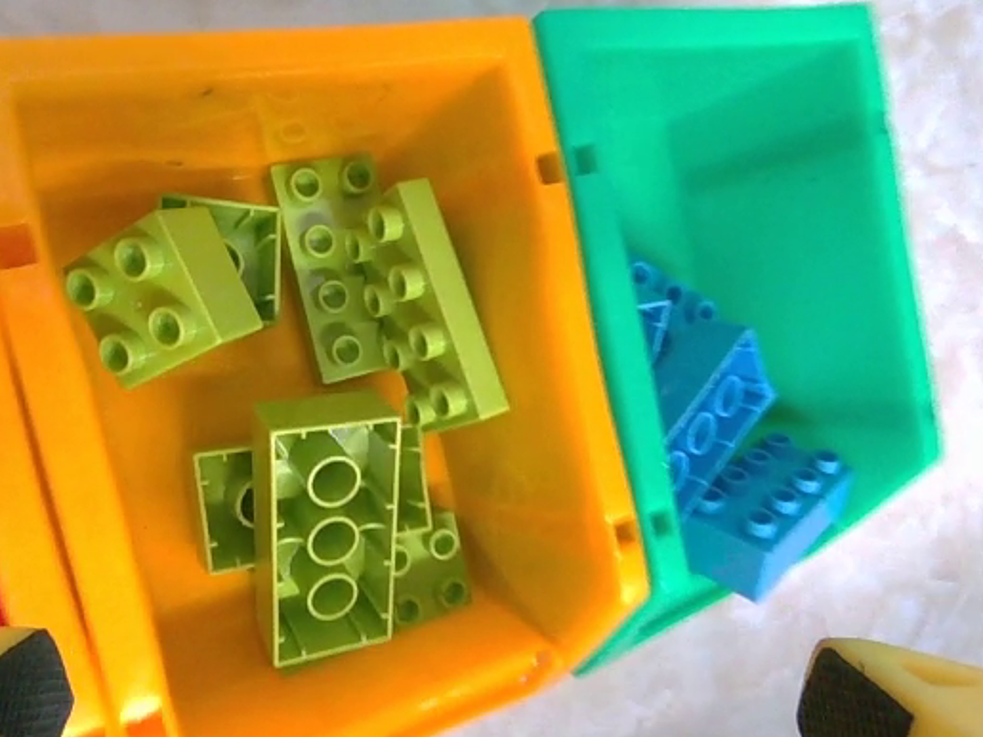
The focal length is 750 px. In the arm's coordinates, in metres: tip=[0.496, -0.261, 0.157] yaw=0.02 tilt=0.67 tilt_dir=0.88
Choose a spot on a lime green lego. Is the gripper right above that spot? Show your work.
Lime green lego: pixel (159, 294)
Spot straight below the gripper: (220, 536)
Gap right in the image: about -0.022 m
Gap up in the image: about 0.059 m
Image right, in the arm's axes = (cos(yaw), sin(yaw)) = (cos(0.02), sin(0.02)) = (1.000, 0.020)
Image up, in the arm's axes = (-sin(yaw), cos(yaw)) = (-0.020, 1.000)
Move = gap right * image right + gap up * image up = -0.022 * (1.000, 0.020) + 0.059 * (-0.020, 1.000) = (-0.023, 0.059) m
Goal = tip + move = (0.496, -0.261) + (-0.023, 0.059) = (0.473, -0.202) m
Length of the move = sqrt((-0.023)^2 + 0.059^2) = 0.063 m
Lined up (within 0.02 m)? 0.063 >= 0.02, so no
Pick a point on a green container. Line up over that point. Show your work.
Green container: pixel (728, 138)
Spot straight below the gripper: (220, 536)
Gap right in the image: about 0.167 m
Gap up in the image: about 0.131 m
Image right, in the arm's axes = (cos(yaw), sin(yaw)) = (cos(0.02), sin(0.02)) = (1.000, 0.020)
Image up, in the arm's axes = (-sin(yaw), cos(yaw)) = (-0.020, 1.000)
Move = gap right * image right + gap up * image up = 0.167 * (1.000, 0.020) + 0.131 * (-0.020, 1.000) = (0.164, 0.134) m
Goal = tip + move = (0.496, -0.261) + (0.164, 0.134) = (0.660, -0.127) m
Length of the move = sqrt(0.164^2 + 0.134^2) = 0.212 m
Lined up before moving (within 0.02 m)? 0.212 >= 0.02, so no
